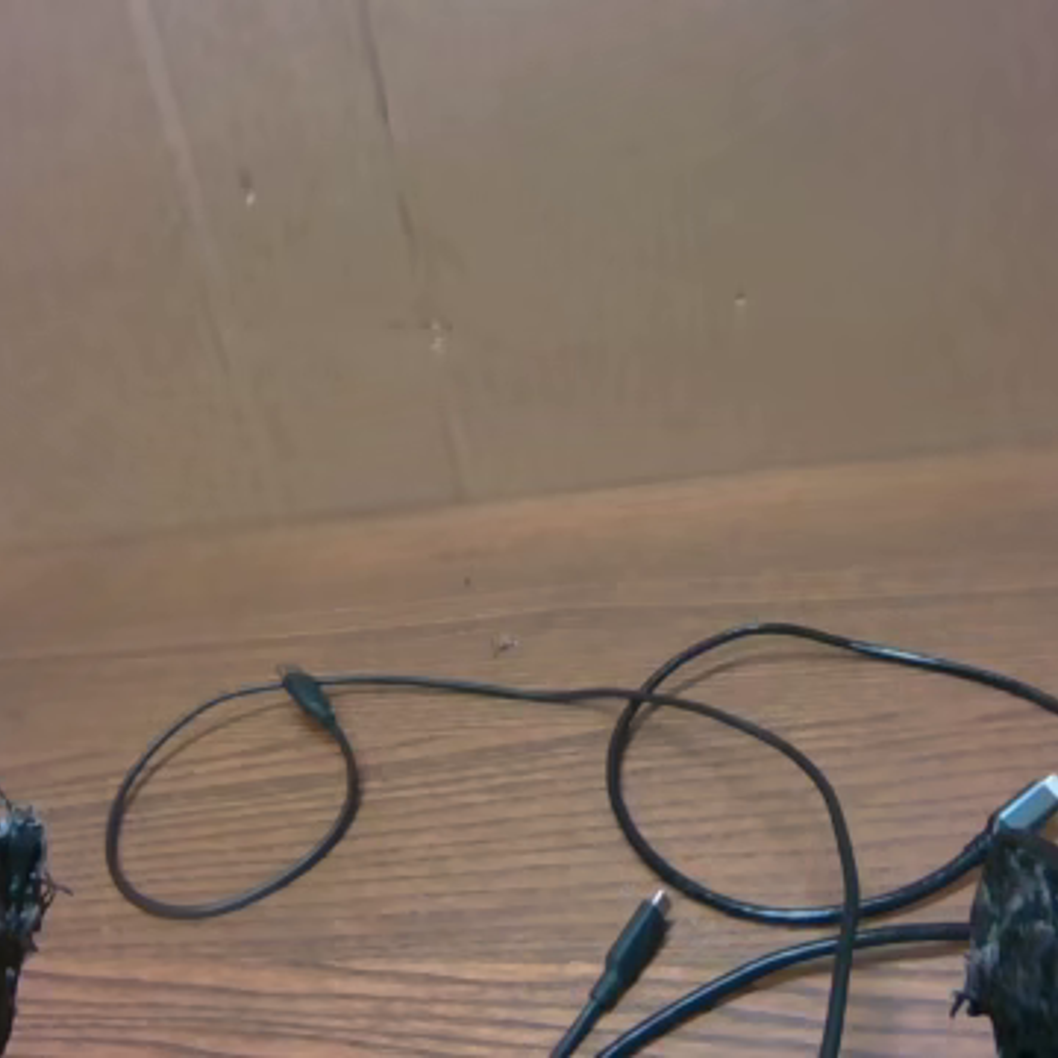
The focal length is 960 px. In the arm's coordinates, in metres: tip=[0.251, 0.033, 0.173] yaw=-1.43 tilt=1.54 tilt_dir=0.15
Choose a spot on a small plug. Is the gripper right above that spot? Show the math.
Small plug: at (1035, 806)
Spot straight below the gripper: below the picture
Error right in the picture ≈ 0.139 m
Error up in the picture ≈ 0.167 m
Picture right, in the arm's axes = (cos(yaw), sin(yaw)) = (cos(-1.43), sin(-1.43)) = (0.140, -0.990)
Picture up, in the arm's axes = (-sin(yaw), cos(yaw)) = (0.990, 0.140)
Move = error right * picture right + error up * picture up = 0.139 * (0.140, -0.990) + 0.167 * (0.990, 0.140) = (0.185, -0.114) m
Goal = tip + move = (0.251, 0.033) + (0.185, -0.114) = (0.436, -0.081) m
Length of the move = sqrt(0.185^2 + (-0.114)^2) = 0.217 m
Lined up (within 0.02 m)? 0.217 >= 0.02, so no
